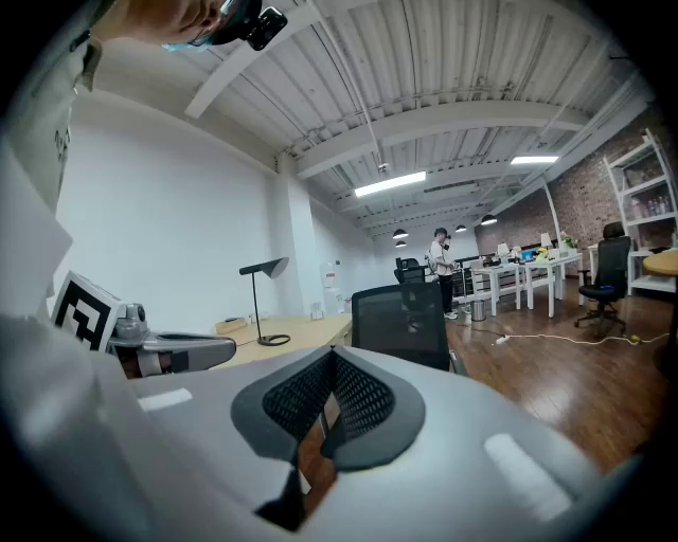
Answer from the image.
Prompt: How far off is the chair located at (405, 317) from pixel (415, 167) (feet)? Round it.
Response: 12

Prompt: How far off is pixel (360, 212) from pixel (264, 344) (feet)? Round it.
Response: 15

Prompt: How far off is pixel (447, 139) from pixel (303, 288) (feet)? Round it.
Response: 11

Prompt: How far off is pixel (277, 223) from pixel (202, 190) (feet)? Round it.
Response: 3

